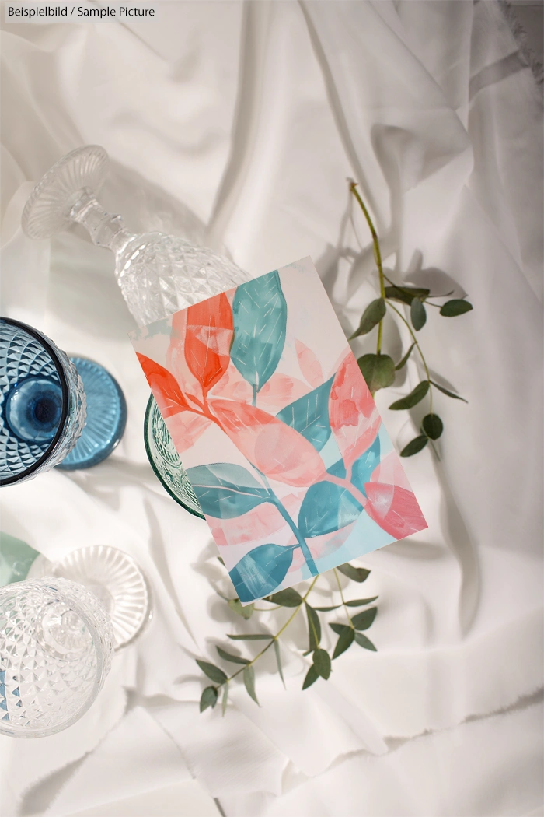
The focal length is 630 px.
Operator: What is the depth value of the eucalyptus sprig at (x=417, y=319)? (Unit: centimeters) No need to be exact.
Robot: Around 40 centimeters
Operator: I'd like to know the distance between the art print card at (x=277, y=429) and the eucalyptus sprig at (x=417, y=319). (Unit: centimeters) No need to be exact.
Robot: Around 14 centimeters
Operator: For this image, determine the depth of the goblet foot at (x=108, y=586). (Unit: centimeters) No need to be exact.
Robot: Around 43 centimeters
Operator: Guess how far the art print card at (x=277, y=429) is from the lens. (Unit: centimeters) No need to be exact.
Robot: Around 31 centimeters
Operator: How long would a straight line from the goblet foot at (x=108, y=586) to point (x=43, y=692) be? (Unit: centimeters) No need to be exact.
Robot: Around 9 centimeters
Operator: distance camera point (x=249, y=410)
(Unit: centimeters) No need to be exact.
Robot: Around 31 centimeters
